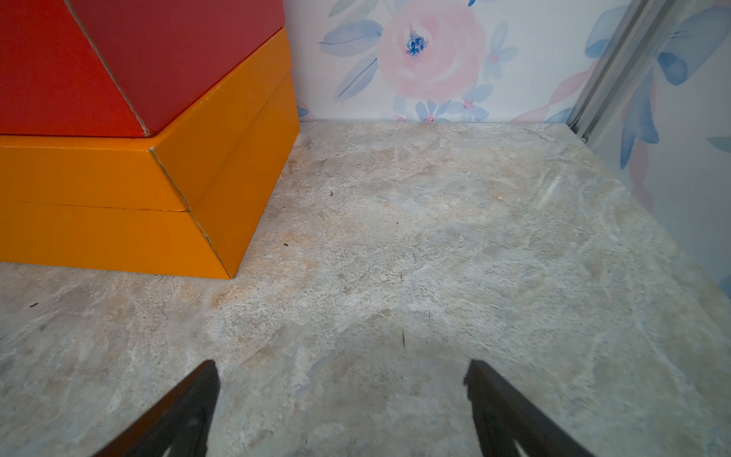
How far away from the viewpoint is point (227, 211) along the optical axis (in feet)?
0.668

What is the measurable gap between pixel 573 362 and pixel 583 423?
3.3 centimetres

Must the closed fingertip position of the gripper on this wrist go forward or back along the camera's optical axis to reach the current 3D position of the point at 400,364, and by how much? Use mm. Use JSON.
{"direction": "forward", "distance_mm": 73}

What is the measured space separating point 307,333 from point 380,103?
0.349 meters

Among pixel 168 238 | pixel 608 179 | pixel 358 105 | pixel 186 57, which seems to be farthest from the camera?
pixel 358 105

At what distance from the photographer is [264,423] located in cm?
15.1

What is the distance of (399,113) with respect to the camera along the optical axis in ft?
1.362

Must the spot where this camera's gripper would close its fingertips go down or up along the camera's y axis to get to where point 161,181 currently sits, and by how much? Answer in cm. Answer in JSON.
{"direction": "up", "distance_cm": 7.5}

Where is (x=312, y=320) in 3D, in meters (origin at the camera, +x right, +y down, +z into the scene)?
(-0.028, 0.064, 0.192)

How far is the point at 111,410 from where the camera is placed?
6.31 inches

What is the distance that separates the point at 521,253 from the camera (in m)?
0.222

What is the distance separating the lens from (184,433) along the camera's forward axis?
0.250 feet

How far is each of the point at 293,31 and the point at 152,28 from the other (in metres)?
0.281

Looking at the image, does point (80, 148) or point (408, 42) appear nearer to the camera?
point (80, 148)

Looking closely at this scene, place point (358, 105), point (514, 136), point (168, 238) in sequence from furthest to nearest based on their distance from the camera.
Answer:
point (358, 105), point (514, 136), point (168, 238)

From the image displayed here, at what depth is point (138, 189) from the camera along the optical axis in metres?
0.147

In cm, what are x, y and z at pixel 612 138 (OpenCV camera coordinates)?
(34.2, -10.9, 33.2)

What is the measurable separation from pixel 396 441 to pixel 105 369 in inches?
7.84

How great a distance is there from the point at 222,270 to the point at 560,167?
0.374 meters

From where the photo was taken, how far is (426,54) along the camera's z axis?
0.356m

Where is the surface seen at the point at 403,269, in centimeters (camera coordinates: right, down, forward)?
(4.5, 3.2, 21.7)

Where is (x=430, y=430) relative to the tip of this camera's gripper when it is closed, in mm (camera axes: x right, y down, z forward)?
(45, 56, 50)

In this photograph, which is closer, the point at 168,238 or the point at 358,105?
the point at 168,238

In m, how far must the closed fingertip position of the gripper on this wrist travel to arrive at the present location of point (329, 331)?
0.094

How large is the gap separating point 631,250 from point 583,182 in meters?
0.090

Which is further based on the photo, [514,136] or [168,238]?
[514,136]

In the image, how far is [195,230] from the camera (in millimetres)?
174
